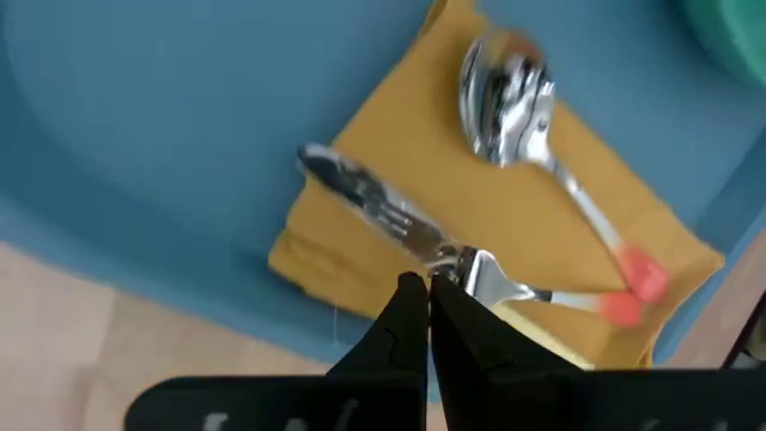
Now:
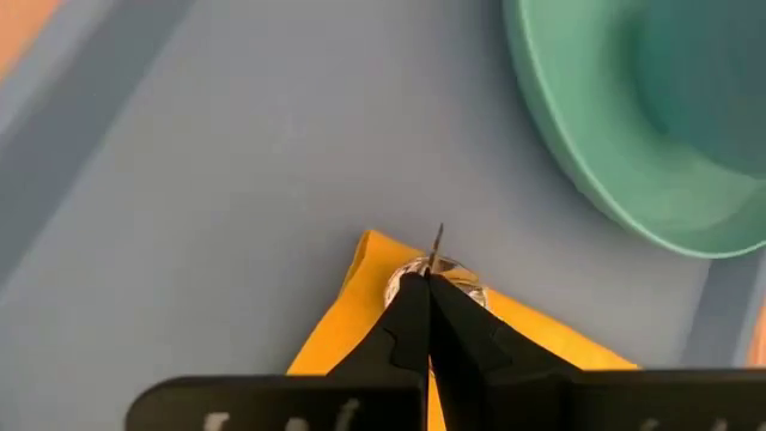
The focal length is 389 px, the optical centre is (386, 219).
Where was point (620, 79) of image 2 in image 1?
out of view
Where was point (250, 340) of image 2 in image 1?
[315, 102]
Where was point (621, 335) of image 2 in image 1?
[662, 188]
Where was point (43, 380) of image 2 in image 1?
[107, 94]
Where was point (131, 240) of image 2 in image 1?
out of view
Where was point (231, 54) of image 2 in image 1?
out of view
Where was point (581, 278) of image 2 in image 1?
[643, 119]
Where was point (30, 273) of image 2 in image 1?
out of view
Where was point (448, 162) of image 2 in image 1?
out of view
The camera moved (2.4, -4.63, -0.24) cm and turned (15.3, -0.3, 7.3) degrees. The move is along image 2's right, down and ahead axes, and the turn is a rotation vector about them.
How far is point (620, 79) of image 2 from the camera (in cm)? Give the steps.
In image 1: out of view, so can't triangulate
Estimated depth ≈ 21.3 cm
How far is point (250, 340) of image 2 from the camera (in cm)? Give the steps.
In image 1: (315, 102)
Lens distortion: small
Corrected for the turn = (315, 102) rotated by (-15.3, 0.3, -7.3) degrees = (313, 218)
Disparity in y = 218 − 340 = -122 px
Pixels from centre = 218 − 219 = -1 px
Depth = (focal length × move down − pixels from centre × move ahead) / disparity = (389 × (-4.63) − (-1) × (-0.24)) / (-122) = (-1801.07 − 0.24) / (-122) = -1801.31 / (-122) = 14.8 cm
